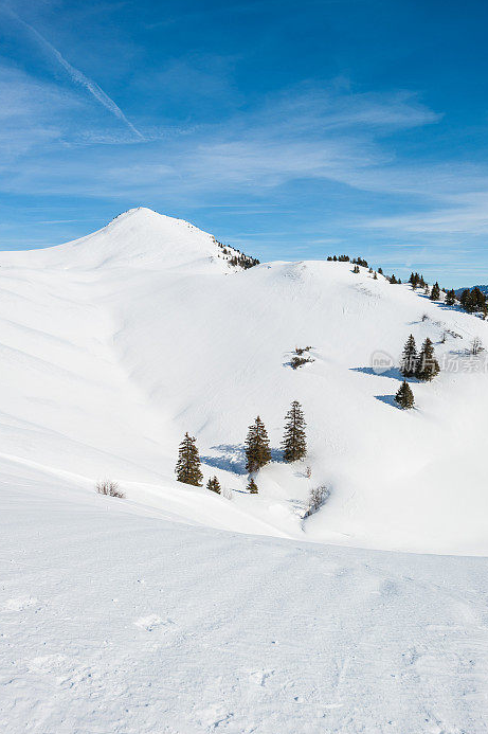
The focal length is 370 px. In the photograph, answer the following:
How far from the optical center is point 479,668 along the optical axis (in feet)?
9.77

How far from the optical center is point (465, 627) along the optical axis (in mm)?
3703

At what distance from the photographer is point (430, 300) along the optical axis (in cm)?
6908

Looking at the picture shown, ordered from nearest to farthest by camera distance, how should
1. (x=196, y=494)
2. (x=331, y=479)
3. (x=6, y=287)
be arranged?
(x=196, y=494)
(x=331, y=479)
(x=6, y=287)

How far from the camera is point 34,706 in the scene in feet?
7.26

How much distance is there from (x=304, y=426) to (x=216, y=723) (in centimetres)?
3758

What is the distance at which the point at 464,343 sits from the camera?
172ft

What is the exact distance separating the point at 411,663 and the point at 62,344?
56.0 m

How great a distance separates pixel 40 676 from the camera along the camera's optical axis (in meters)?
2.47

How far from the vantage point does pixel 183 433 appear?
41.1 meters

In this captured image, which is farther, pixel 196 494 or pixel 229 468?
pixel 229 468

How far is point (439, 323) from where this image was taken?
57740 mm

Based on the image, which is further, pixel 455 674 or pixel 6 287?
pixel 6 287

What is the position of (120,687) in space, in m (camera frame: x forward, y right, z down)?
(2.45, -0.80, 2.08)

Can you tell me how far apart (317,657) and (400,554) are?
5132 millimetres

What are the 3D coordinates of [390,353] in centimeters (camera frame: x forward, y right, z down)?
(5282, 2126, -197)

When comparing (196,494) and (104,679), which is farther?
(196,494)

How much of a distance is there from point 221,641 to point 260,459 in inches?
1274

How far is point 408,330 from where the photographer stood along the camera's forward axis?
57.6m

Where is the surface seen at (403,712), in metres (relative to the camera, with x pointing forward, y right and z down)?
(2.46, 1.07, 2.31)

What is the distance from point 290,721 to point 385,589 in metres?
2.71

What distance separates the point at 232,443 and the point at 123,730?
37997 mm

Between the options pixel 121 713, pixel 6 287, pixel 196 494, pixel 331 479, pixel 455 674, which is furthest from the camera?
pixel 6 287
